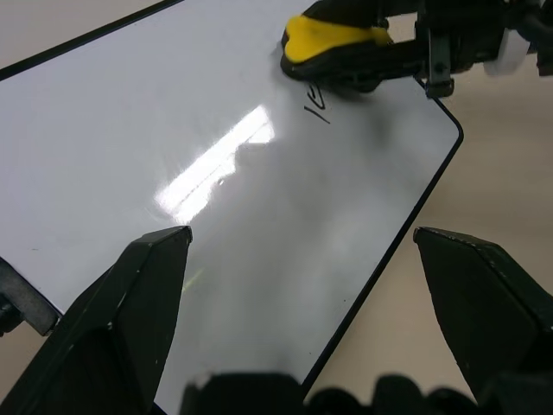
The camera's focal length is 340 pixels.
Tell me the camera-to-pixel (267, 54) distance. 19.3 cm
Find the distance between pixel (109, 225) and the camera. 13.0 cm
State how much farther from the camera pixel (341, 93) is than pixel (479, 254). 12.8 cm
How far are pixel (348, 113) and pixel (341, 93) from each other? 1.3 cm
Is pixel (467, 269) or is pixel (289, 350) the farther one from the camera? pixel (289, 350)
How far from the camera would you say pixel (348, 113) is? 20.1 cm
